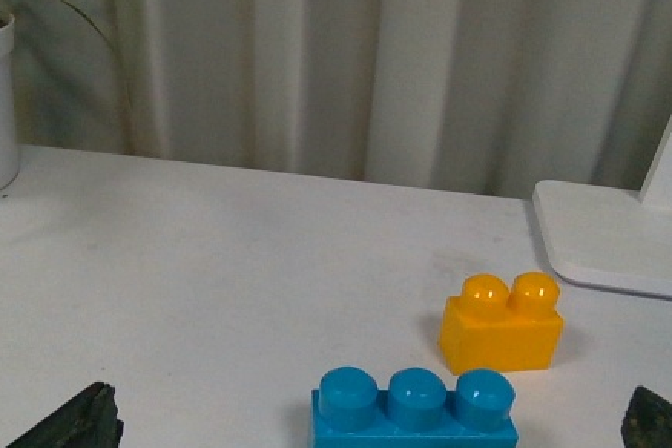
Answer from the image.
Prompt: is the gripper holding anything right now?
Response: no, the gripper looks open and isn't holding anything.

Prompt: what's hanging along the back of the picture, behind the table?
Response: a pale curtain

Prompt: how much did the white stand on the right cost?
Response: can't tell from a photo

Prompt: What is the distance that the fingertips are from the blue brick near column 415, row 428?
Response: 18.7 centimeters

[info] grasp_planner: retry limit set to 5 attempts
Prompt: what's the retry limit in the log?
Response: 5 attempts

